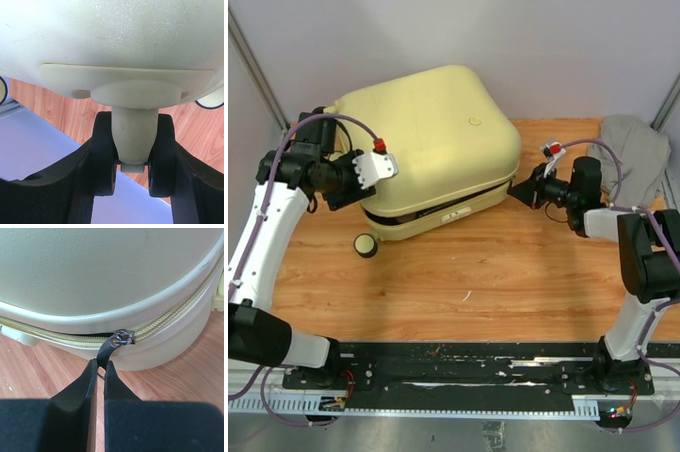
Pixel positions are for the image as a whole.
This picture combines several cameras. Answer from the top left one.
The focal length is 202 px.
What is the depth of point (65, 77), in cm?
7.4
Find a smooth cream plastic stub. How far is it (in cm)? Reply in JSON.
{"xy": [132, 136], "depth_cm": 9.7}
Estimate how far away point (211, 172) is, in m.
0.08
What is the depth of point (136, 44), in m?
0.06
